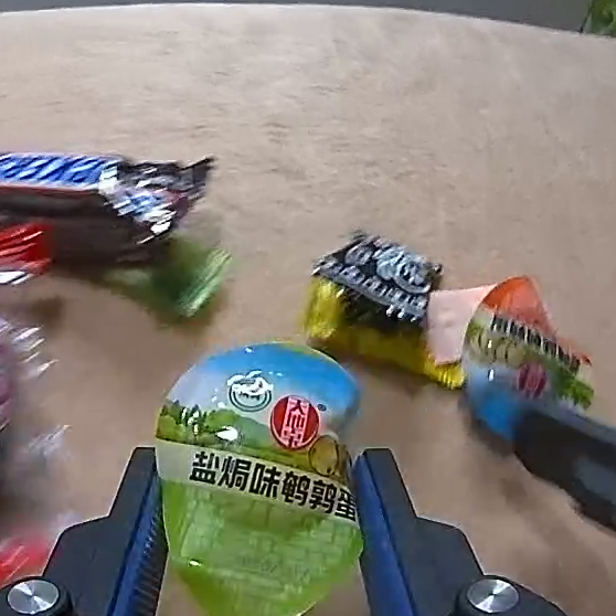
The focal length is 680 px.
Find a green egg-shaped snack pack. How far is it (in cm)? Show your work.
Location: (248, 438)
Edges: (161, 495), (351, 491)
Span in the image = sqrt((351 - 161)^2 + (495 - 491)^2) = 190 px
Real span ≈ 3.1 cm
Distance from the camera = focal length * real span / span in the image = 680 * 3.1 / 190 = 11.1 cm
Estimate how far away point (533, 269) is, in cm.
21.0
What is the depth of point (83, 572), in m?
0.09
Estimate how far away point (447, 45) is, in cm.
29.9
